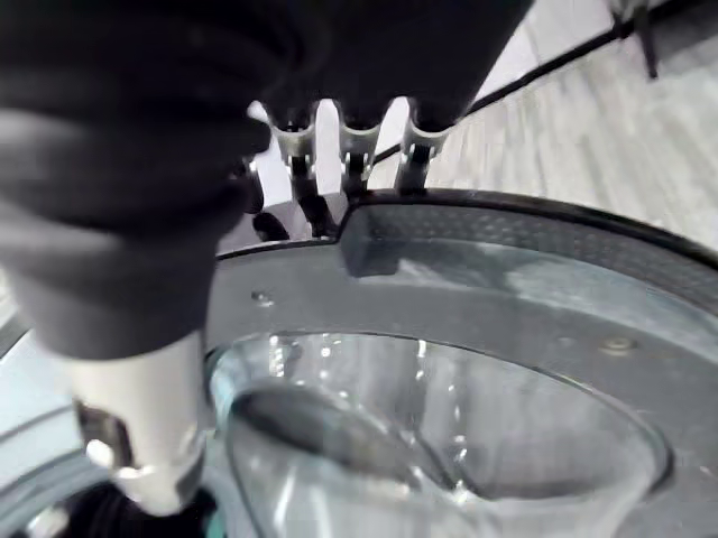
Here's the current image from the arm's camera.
Input: is the spot at pixel (542, 360) further away than 6 centimeters from cam
(Y/N)
Output: Y.
Input: From the camera's point of view, is the spot at pixel (539, 344) or the spot at pixel (334, 373) farther away?
Output: spot at pixel (334, 373)
Input: How far back from the lens is the spot at pixel (519, 313) (cm)? Digits only.
Output: 13.1
Input: how far is it the spot at pixel (334, 373) to the spot at pixel (555, 117)
In cm, please. Digits only.
Output: 128.5
Input: what depth is the spot at pixel (16, 179) at
In cm, please. Digits only.
Output: 4.8
Input: From this vantage point, how far off is the spot at pixel (555, 117) (cm)? Digits only.
Output: 113.8
Input: Distance of the spot at pixel (666, 174) from the lens (cm)? Digits only.
Output: 76.4
